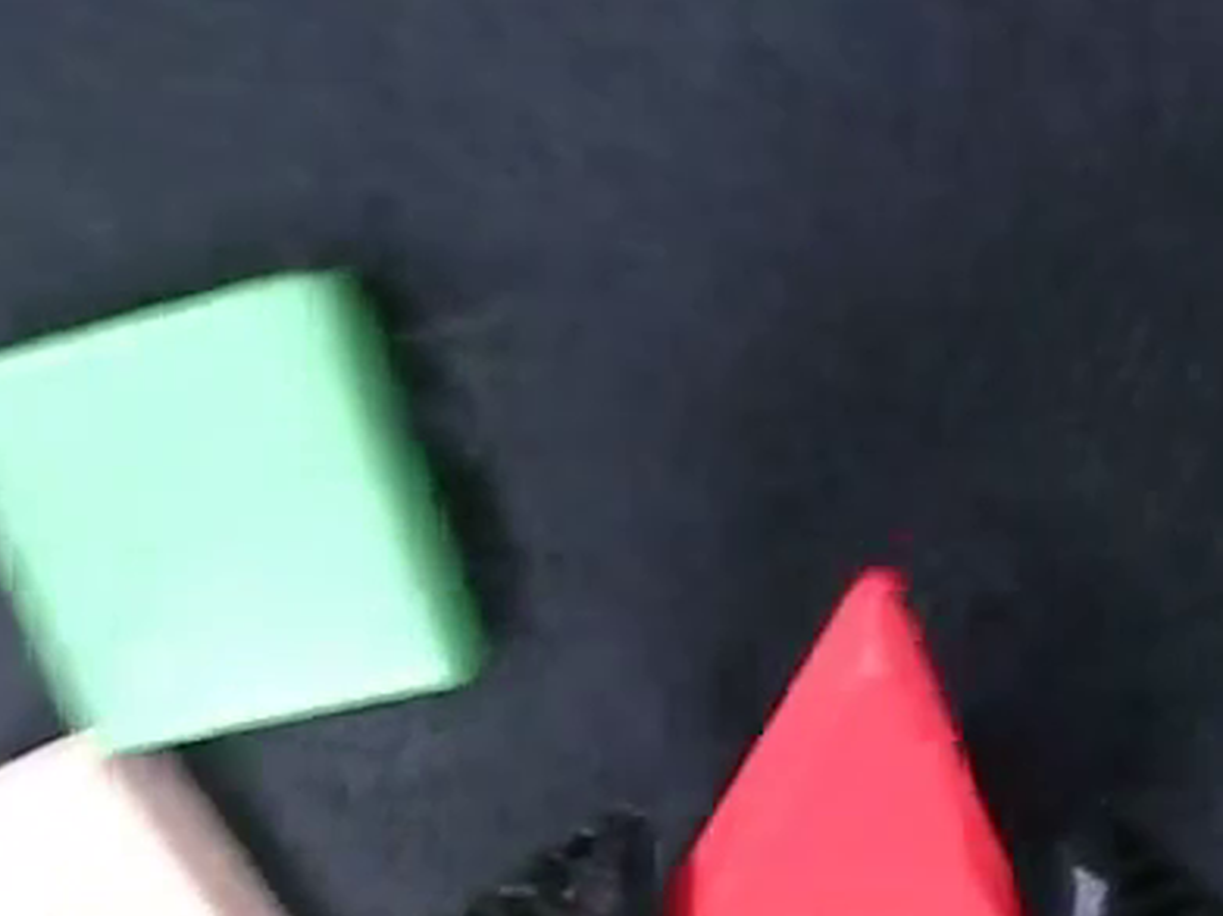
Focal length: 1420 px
width of the green square at (195, 495) less than 2 centimetres? Answer: No
Would moving the green square at (195, 495) left or right bring it to the horizontal centre of the image? Answer: right
